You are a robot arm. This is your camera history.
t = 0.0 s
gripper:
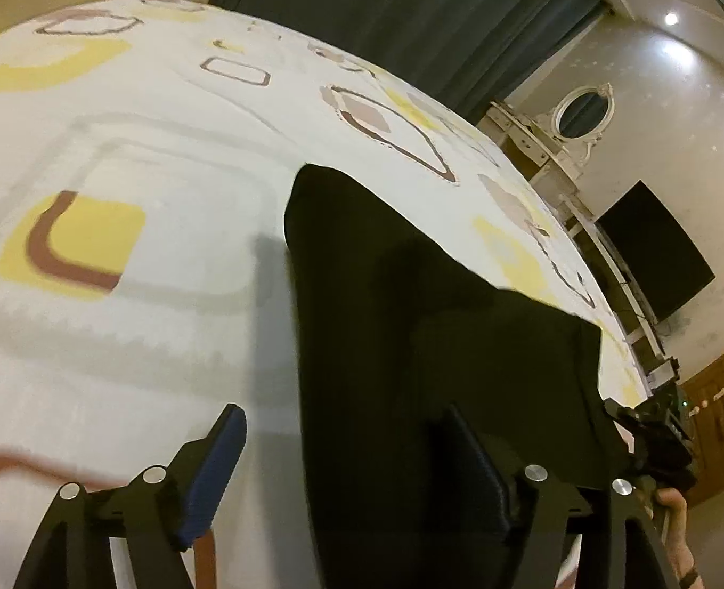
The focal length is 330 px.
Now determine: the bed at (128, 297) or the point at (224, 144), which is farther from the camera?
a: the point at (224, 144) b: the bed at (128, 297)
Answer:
a
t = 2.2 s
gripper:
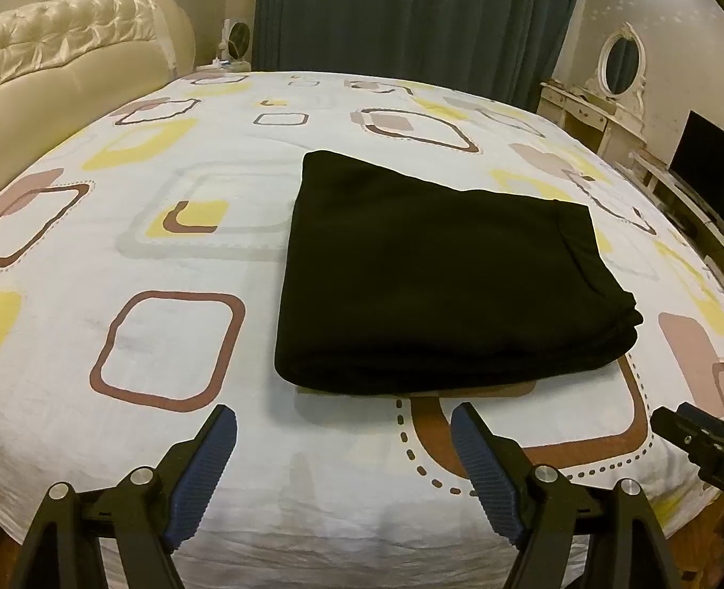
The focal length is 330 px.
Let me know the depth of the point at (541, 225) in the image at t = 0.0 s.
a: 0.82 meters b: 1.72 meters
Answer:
a
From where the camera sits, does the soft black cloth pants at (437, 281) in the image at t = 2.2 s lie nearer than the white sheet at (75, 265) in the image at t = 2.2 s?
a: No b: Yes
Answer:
b
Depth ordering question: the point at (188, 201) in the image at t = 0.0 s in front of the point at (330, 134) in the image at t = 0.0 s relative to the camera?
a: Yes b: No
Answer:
a
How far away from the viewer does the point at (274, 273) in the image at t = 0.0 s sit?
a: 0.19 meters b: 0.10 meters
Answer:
a
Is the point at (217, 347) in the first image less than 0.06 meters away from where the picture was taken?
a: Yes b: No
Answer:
b
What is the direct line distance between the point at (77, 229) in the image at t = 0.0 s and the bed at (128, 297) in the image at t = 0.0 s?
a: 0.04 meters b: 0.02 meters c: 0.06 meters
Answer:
c
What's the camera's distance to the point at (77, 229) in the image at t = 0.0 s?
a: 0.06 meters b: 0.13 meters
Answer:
b
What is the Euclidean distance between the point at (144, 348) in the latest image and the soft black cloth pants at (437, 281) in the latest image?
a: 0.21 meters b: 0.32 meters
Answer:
a
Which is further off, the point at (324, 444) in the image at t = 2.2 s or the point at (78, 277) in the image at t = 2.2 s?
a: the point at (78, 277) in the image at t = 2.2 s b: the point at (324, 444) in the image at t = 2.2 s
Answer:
a
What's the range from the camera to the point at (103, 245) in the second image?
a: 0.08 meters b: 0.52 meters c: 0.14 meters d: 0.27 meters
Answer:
d
